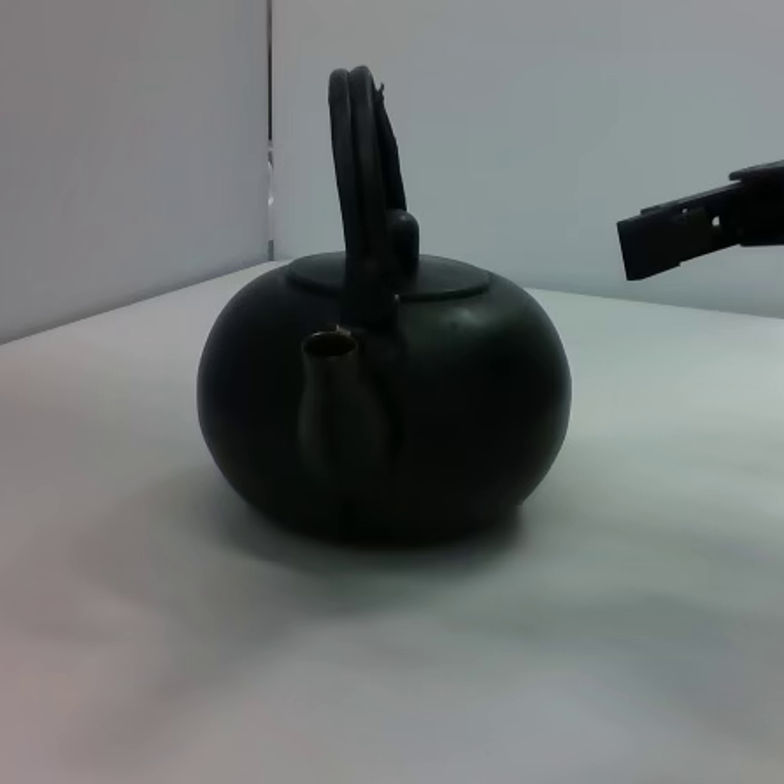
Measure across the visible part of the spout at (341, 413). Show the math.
Actual size: about 2.5 cm
Edges: (300, 413), (386, 413)
Apparent size = 386 - 300 = 86 px
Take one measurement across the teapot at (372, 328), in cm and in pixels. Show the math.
Actual size: about 10.9 cm
Edges: (209, 447), (462, 263)
Apparent size = sqrt((462 - 209)^2 + (447 - 263)^2) = 313 px
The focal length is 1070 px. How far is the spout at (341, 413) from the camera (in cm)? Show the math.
Distance from the camera = focal length * actual size / apparent size = 1070 * 2.5 / 86 = 31.1 cm
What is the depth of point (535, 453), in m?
0.36
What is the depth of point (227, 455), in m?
0.36
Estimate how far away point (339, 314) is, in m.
0.33
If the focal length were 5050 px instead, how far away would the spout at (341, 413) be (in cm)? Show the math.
Distance from the camera = focal length * actual size / apparent size = 5050 * 2.5 / 86 = 146.8 cm
